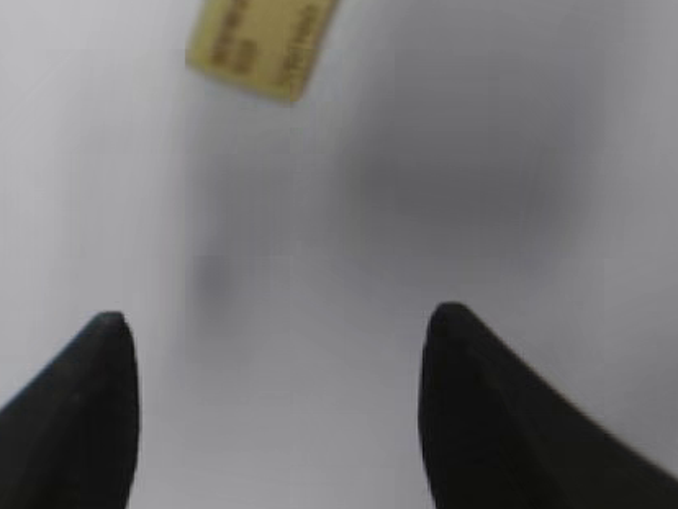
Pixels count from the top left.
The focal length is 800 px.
Input: Pick the nearer of the point at x=49, y=17 and the point at x=13, y=318.
Output: The point at x=49, y=17.
Input: I'd like the distance from the camera to the point at x=172, y=85. (Unit: centimetres)
Output: 15 centimeters.
Input: How far back from the lens is the point at x=343, y=490, in centimetres?
Output: 20 centimeters.
Input: Which one is less deep in the scene, the point at x=74, y=432 or the point at x=133, y=252?
Output: The point at x=74, y=432.
Input: So how far away from us is the point at x=677, y=133 in this picture, in centimetres?
Output: 17 centimeters.
